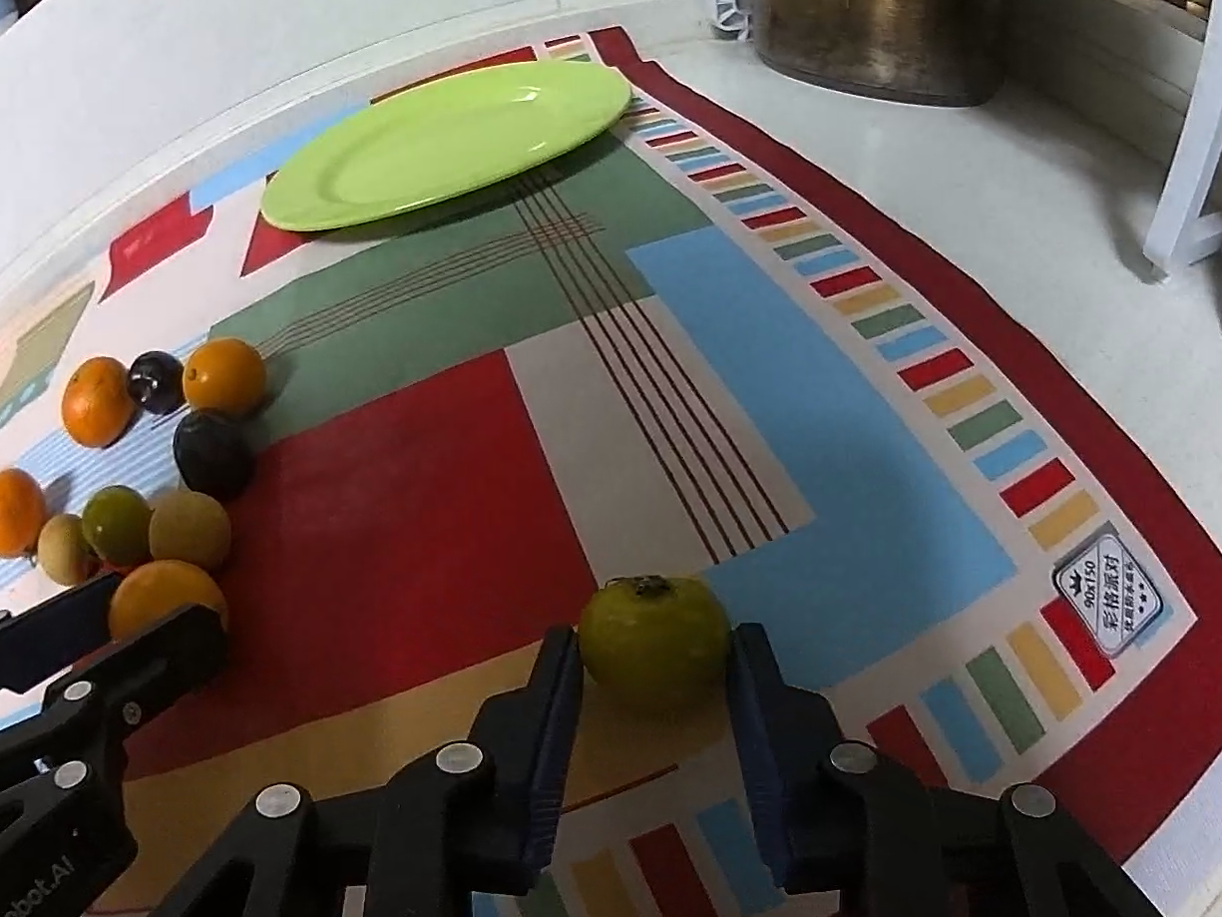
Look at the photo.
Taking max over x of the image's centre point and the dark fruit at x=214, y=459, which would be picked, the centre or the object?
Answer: The centre.
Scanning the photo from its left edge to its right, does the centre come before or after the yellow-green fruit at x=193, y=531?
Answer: After.
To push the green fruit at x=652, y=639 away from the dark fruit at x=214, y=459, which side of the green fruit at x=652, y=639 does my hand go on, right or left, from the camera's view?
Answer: Left.
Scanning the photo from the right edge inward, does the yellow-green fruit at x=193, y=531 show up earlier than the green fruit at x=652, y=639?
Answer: No.
